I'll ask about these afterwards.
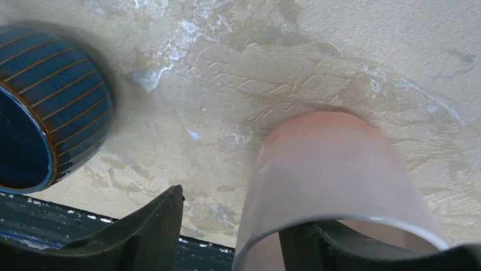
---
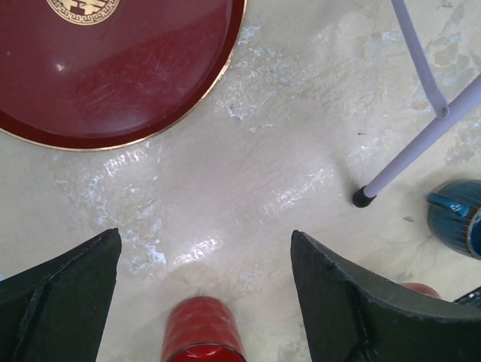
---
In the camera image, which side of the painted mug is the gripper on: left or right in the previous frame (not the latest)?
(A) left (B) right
(B)
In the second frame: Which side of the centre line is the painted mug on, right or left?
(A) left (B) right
(B)
